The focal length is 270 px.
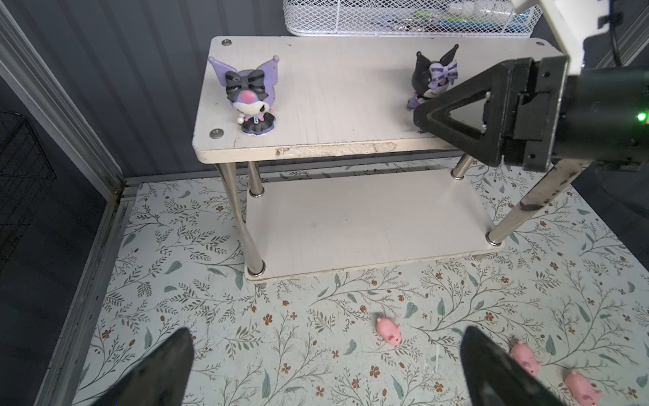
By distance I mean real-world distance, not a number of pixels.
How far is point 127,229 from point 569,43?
2.322ft

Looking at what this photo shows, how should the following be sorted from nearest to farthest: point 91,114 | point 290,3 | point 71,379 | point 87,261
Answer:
point 290,3 → point 71,379 → point 91,114 → point 87,261

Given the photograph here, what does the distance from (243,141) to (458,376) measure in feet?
1.601

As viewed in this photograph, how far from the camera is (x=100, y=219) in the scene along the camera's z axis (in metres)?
0.620

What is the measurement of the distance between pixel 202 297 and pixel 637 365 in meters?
0.784

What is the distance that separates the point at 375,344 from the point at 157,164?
61.3 cm

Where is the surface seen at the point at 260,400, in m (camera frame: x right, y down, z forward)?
(-0.097, 0.280, 0.427)

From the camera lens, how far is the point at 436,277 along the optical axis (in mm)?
554

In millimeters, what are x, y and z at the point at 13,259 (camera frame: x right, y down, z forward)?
(-477, 80, 422)

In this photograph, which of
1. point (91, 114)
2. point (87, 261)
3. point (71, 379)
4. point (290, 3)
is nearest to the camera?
point (290, 3)

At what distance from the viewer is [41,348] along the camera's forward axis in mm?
461

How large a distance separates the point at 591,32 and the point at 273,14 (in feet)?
1.409

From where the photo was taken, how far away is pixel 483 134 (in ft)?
0.656

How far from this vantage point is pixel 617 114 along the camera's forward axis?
0.158 meters

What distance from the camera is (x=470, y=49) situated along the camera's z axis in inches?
14.66

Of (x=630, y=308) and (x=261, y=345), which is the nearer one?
(x=261, y=345)

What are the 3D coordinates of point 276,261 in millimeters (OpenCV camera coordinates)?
(-85, 94, 481)

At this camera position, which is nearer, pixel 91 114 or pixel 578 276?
pixel 91 114

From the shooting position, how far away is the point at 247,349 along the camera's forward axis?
46.2 centimetres

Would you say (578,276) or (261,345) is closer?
(261,345)

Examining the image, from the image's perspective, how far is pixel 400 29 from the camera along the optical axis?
1.235 ft

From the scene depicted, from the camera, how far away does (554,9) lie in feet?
0.548

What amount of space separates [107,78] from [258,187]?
0.327m
